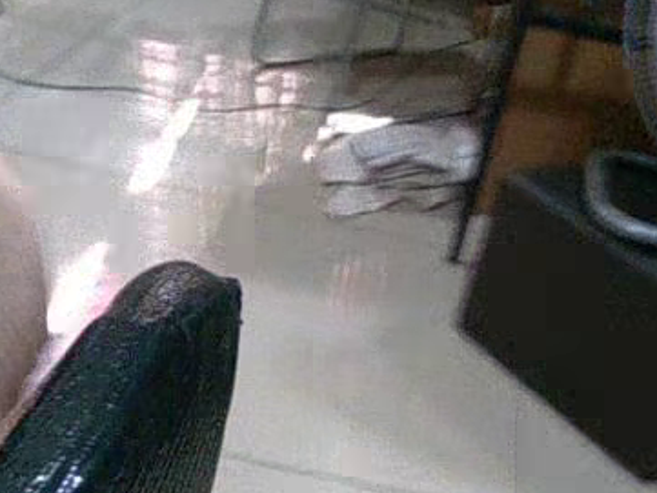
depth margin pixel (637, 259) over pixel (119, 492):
80.9 centimetres
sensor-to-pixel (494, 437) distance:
102.5 centimetres
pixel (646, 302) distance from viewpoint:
86.9 centimetres
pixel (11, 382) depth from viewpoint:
64.2 centimetres
